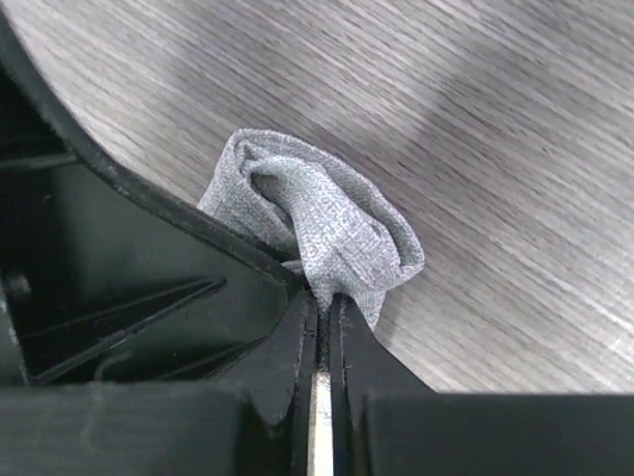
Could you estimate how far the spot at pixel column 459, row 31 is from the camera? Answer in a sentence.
The estimated depth of the spot at pixel column 459, row 31 from the camera is 14.1 centimeters.
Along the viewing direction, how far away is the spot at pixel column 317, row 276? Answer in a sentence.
In camera coordinates, the spot at pixel column 317, row 276 has a depth of 13.8 centimeters.
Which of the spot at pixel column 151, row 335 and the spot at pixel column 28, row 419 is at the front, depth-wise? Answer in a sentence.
Measured from the camera, the closer of the spot at pixel column 151, row 335 and the spot at pixel column 28, row 419 is the spot at pixel column 28, row 419.
